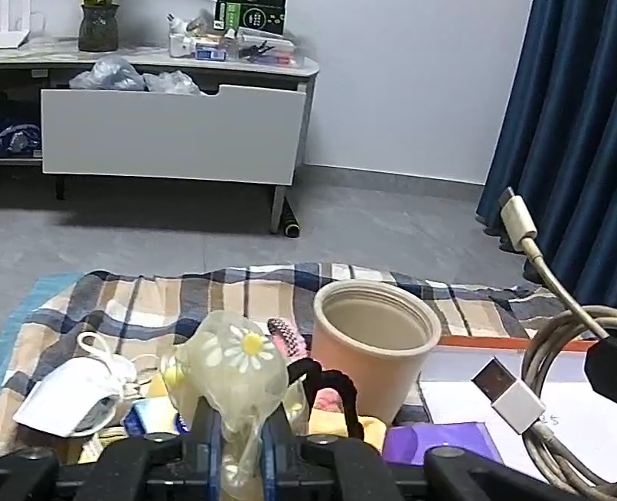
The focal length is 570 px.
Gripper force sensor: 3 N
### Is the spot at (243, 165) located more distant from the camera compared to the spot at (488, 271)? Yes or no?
no

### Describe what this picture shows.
A gripper holds a pale translucent item with a daisy on it above a cluttered surface with a checked cloth, in a room with a grey floor and a blue curtain.

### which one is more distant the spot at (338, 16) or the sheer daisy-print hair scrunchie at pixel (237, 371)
the spot at (338, 16)

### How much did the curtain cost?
The photo doesn't show what the curtain cost, so I can't tell.

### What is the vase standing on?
The vase is standing on top of the cabinet against the wall.

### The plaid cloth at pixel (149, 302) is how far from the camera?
1.7 feet

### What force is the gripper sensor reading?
The gripper force sensor is reading 3 N.

